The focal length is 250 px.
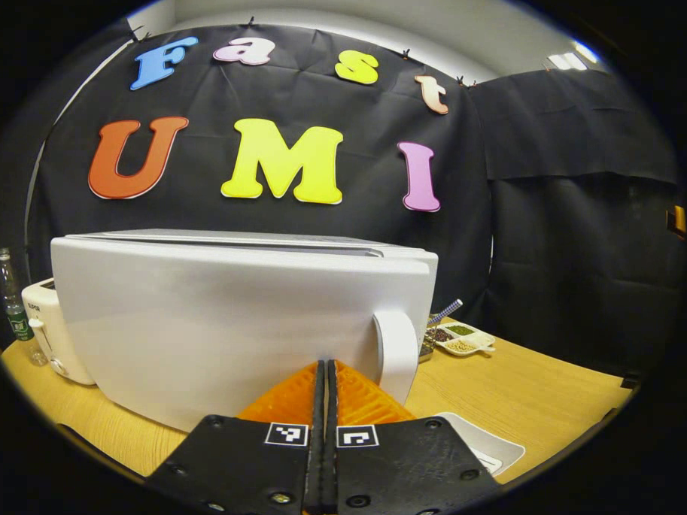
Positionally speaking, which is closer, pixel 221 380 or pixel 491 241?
pixel 221 380

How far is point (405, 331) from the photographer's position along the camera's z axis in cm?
14.7

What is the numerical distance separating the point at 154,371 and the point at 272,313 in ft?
0.370

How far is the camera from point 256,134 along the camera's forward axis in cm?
56.6

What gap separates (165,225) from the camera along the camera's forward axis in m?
0.476

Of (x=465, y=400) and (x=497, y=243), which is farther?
(x=497, y=243)

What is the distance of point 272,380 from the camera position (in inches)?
5.59

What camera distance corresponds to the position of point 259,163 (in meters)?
0.577

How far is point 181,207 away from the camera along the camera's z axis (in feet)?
1.624

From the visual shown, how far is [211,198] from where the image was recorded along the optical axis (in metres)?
0.529

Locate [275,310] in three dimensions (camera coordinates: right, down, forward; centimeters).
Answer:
(-4.2, 3.7, 13.9)

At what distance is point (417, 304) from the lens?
16.8cm

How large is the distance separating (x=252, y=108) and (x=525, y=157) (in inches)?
42.67

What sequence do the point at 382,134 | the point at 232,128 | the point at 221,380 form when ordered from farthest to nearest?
1. the point at 382,134
2. the point at 232,128
3. the point at 221,380

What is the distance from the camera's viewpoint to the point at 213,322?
128 mm

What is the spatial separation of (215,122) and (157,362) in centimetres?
68.9

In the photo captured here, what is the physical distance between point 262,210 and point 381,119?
21.71 inches

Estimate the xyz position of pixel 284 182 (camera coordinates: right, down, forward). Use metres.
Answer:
(-0.157, -0.231, 0.607)

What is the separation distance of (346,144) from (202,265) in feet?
2.254

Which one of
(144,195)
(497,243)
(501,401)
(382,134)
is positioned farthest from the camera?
(497,243)

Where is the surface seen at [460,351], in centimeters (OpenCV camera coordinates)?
(23.7, 21.4, 40.9)

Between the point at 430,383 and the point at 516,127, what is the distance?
1211 millimetres

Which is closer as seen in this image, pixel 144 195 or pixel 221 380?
pixel 221 380
